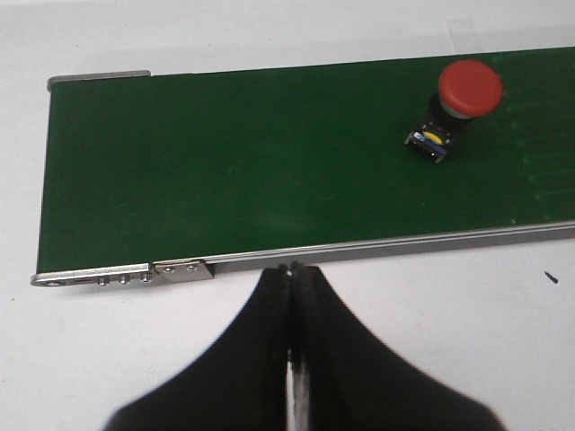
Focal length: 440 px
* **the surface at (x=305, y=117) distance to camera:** 34.2 cm
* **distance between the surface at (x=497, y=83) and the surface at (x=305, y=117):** 13.6 cm
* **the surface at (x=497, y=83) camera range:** 26.4 cm
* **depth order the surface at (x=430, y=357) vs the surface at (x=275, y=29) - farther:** The surface at (x=275, y=29)
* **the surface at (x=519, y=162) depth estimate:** 33.4 cm
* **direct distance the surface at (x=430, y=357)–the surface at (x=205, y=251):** 19.8 cm
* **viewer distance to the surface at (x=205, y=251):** 30.4 cm
